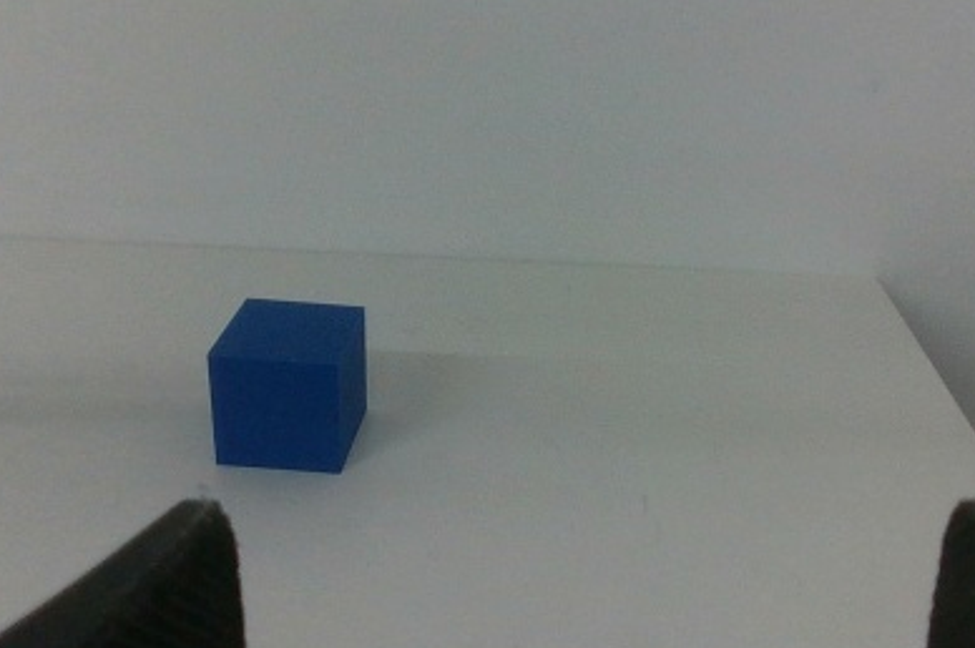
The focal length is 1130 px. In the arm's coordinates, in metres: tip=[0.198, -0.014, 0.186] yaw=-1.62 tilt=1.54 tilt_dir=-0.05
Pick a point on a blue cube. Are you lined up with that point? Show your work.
Blue cube: at (287, 385)
Spot straight below the gripper: below the picture
Gap right in the picture ≈ -0.093 m
Gap up in the picture ≈ 0.290 m
Picture right, in the arm's axes = (cos(yaw), sin(yaw)) = (cos(-1.62), sin(-1.62)) = (-0.049, -0.999)
Picture up, in the arm's axes = (-sin(yaw), cos(yaw)) = (0.999, -0.049)
Move = gap right * picture right + gap up * picture up = -0.093 * (-0.049, -0.999) + 0.290 * (0.999, -0.049) = (0.294, 0.079) m
New position = tip + move = (0.198, -0.014) + (0.294, 0.079) = (0.492, 0.065) m
Length of the move = sqrt(0.294^2 + 0.079^2) = 0.304 m
Lined up (within 0.02 m)? 0.304 >= 0.02, so no
